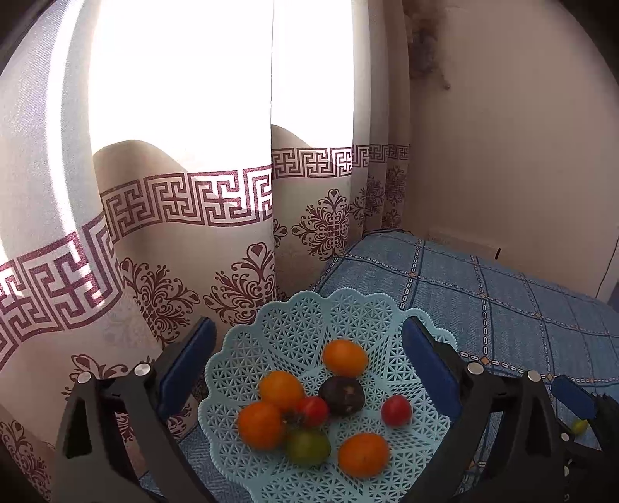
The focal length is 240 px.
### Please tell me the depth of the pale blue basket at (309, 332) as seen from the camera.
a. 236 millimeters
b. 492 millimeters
a

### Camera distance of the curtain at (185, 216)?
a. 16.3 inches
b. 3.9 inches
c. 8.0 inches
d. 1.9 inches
c

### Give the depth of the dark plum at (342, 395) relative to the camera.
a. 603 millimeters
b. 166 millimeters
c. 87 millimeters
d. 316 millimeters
b

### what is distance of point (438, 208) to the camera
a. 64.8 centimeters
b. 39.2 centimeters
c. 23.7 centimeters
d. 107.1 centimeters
d

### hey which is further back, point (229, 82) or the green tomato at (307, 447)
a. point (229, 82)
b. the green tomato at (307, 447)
a

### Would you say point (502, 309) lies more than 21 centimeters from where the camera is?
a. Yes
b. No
a

